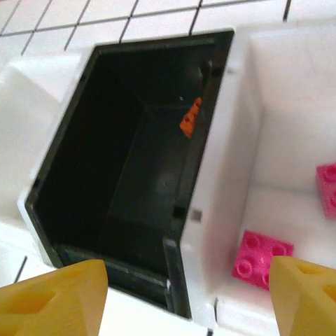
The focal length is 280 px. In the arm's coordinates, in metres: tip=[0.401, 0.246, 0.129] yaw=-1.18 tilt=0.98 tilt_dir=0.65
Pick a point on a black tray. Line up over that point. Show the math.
Black tray: pixel (132, 161)
Spot straight below the gripper: (237, 288)
Gap right in the picture ≈ -0.093 m
Gap up in the picture ≈ 0.117 m
Picture right, in the arm's axes = (cos(yaw), sin(yaw)) = (cos(-1.18), sin(-1.18)) = (0.381, -0.925)
Picture up, in the arm's axes = (-sin(yaw), cos(yaw)) = (0.925, 0.381)
Move = gap right × picture right + gap up × picture up = -0.093 × (0.381, -0.925) + 0.117 × (0.925, 0.381) = (0.073, 0.131) m
Target = tip + move = (0.401, 0.246) + (0.073, 0.131) = (0.474, 0.377) m
Length of the move = √(0.073² + 0.131²) = 0.150 m
Lined up to begin with (within 0.02 m)? 0.150 ≥ 0.02, so no
